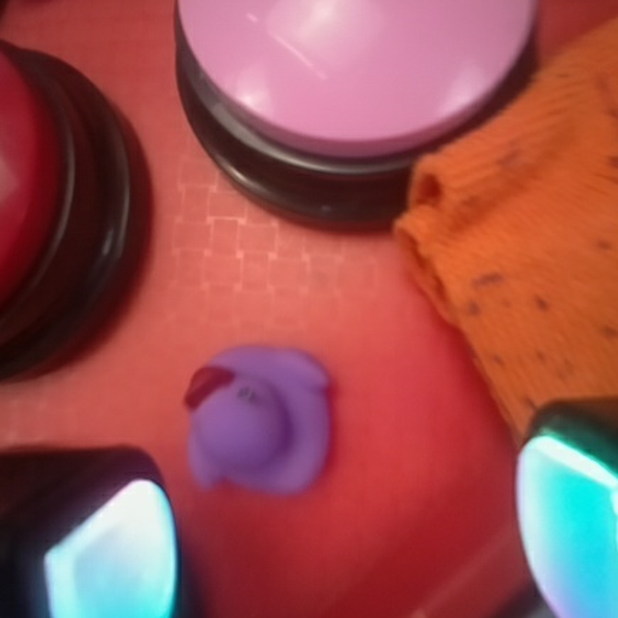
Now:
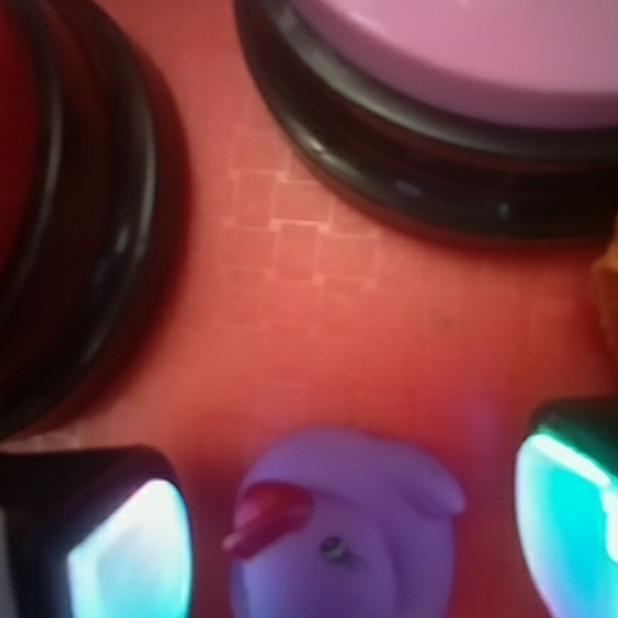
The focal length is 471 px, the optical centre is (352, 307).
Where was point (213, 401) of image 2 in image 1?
[172, 337]
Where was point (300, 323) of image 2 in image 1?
[228, 283]
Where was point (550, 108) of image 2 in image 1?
[350, 146]
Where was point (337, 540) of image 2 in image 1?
[247, 389]
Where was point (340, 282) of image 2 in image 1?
[253, 255]
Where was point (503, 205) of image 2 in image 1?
[343, 200]
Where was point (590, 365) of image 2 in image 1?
[412, 299]
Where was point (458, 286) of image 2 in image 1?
[328, 254]
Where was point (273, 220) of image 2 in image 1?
[208, 217]
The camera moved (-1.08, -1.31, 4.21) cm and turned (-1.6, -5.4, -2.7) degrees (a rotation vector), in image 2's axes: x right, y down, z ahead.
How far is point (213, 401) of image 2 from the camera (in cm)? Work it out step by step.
Same point in image 1: (172, 337)
Lens distortion: small
Corrected for the turn = (172, 337) rotated by (1.6, 5.4, 2.7) degrees = (221, 316)
Parallax in y = 316 − 401 = -85 px
Pixels from centre = 316 − 307 = 9 px
Depth = (focal length × move down − pixels from centre × move ahead) ÷ parallax = (471 × (-1.31) − 9 × 4.21) ÷ (-85) = (-617.01 − 37.89) ÷ (-85) = -654.9 ÷ (-85) = 7.7 cm
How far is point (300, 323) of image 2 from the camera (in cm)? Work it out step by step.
Same point in image 1: (228, 283)
Lens distortion: small
Corrected for the turn = (228, 283) rotated by (1.6, 5.4, 2.7) degrees = (276, 266)
Parallax in y = 266 − 323 = -57 px
Pixels from centre = 266 − 307 = -41 px
Depth = (focal length × move down − pixels from centre × move ahead) ÷ parallax = (471 × (-1.31) − (-41) × 4.21) ÷ (-57) = (-617.01 − (-172.61)) ÷ (-57) = -444.4 ÷ (-57) = 7.8 cm
